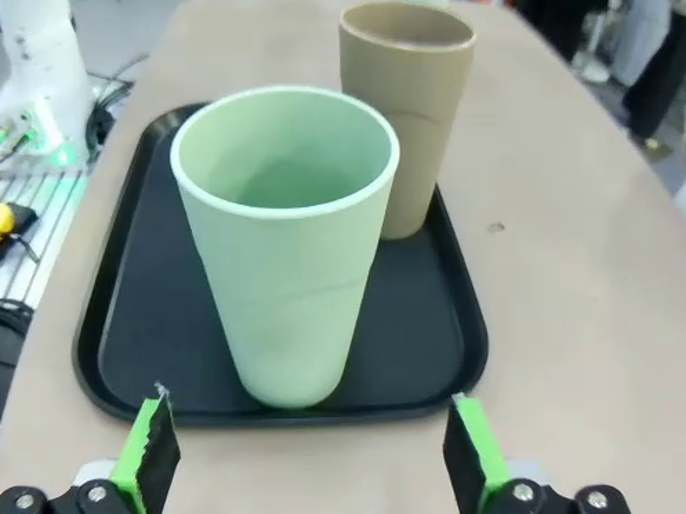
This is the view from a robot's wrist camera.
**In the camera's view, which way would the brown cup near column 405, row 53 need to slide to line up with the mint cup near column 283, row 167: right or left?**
left

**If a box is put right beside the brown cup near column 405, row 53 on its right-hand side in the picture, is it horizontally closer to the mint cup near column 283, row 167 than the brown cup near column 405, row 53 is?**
no

